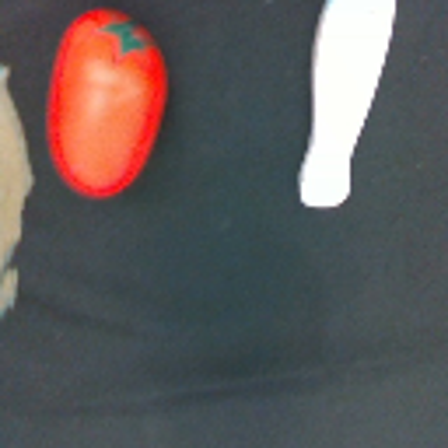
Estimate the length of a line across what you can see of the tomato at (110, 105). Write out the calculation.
Real size ≈ 5.2 cm
Edges: (51, 94), (158, 115)
Apparent size = √((158 - 51)² + (115 - 94)²) = 109 px
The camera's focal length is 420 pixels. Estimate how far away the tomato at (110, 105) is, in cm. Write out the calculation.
Depth = focal length · real size / apparent size = 420 · 5.2 / 109 = 20.0 cm
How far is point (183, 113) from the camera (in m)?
0.24
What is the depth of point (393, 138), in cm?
24.8
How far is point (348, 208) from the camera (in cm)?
26.3
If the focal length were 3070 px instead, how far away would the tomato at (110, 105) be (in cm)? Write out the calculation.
Depth = focal length · real size / apparent size = 3070 · 5.2 / 109 = 146.5 cm
